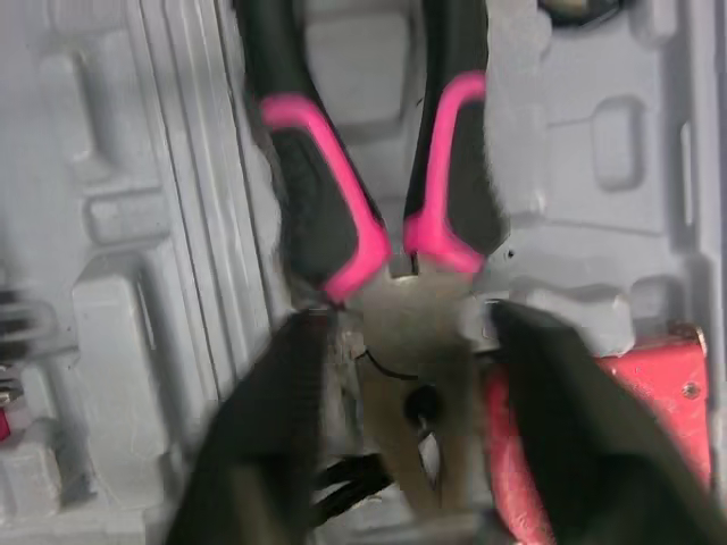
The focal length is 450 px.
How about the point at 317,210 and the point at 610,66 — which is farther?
the point at 610,66

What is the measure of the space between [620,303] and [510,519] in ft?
0.201

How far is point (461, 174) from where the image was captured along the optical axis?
87 millimetres

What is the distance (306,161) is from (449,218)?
3.0 cm

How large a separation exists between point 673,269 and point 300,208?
0.105m

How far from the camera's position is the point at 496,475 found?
0.342 ft

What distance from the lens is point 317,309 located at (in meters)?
0.097

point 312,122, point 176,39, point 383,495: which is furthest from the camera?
point 383,495

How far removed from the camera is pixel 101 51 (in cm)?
10.9

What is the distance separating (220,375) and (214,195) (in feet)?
0.152

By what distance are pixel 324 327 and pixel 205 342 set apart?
0.041 meters

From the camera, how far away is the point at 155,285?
114 mm

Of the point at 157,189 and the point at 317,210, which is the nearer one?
the point at 317,210

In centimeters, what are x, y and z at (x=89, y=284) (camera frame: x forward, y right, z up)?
(10.8, -6.7, -0.3)

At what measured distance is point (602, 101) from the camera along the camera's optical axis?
115mm

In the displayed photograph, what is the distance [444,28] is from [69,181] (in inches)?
3.89

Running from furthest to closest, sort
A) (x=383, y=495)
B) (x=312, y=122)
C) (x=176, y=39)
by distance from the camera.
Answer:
(x=383, y=495), (x=176, y=39), (x=312, y=122)

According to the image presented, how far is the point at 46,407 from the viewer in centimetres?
12.0

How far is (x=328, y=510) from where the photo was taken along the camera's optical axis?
0.112 metres

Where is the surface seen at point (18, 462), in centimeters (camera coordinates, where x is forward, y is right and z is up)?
(11.4, -8.9, -4.9)

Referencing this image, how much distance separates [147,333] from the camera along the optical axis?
4.42 inches

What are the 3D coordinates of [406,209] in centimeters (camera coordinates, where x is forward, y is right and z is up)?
(9.1, 0.9, 1.3)

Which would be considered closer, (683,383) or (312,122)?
(312,122)
